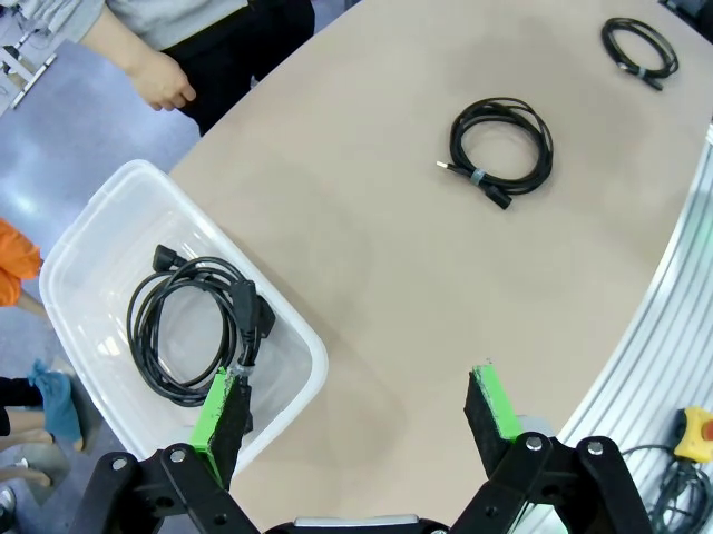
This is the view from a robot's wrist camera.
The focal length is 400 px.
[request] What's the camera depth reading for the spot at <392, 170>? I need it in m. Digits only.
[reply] 0.484
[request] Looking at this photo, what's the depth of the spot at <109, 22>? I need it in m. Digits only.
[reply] 0.448
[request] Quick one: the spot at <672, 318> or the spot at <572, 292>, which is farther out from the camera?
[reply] spot at <672, 318>
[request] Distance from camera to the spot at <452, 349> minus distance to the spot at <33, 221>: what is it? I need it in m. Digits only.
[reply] -1.240
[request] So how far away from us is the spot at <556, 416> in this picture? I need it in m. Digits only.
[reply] 0.392
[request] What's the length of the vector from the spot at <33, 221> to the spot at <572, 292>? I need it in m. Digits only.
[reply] 2.348
